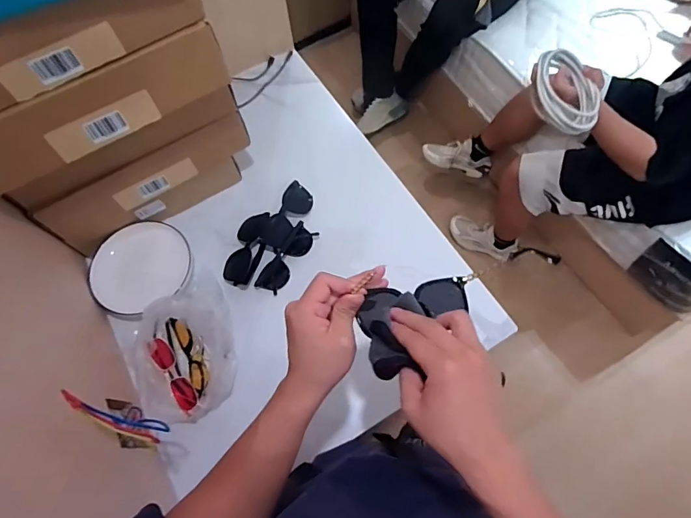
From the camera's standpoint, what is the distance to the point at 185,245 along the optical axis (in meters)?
0.791

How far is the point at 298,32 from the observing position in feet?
7.140

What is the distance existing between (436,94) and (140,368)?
1627 millimetres

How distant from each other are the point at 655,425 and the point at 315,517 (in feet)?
5.079

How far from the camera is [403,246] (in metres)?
0.791

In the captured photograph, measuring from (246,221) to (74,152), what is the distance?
11.53 inches

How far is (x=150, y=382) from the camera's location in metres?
0.653

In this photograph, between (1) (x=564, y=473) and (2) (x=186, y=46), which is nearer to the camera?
(2) (x=186, y=46)

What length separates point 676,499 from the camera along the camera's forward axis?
1397 millimetres

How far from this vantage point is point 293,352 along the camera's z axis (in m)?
0.429

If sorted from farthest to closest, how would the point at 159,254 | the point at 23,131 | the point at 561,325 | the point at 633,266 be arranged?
the point at 561,325 → the point at 633,266 → the point at 159,254 → the point at 23,131

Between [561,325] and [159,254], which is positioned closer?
[159,254]

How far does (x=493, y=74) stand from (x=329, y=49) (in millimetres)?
1159

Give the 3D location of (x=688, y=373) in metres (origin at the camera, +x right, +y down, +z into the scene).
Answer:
(1.146, 0.382, 1.449)

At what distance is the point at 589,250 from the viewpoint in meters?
1.559

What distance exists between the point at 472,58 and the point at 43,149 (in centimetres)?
152.9

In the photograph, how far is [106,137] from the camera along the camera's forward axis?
0.588 meters

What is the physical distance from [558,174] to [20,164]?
4.102 feet

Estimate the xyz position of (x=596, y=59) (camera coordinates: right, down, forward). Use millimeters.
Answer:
(837, -665, 1445)

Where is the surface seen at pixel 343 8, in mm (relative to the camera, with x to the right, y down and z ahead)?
(-8, -1263, 2186)

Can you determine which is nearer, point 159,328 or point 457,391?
point 457,391

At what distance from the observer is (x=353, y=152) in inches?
33.86

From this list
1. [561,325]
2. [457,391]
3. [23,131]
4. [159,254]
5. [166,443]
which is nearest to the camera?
[457,391]
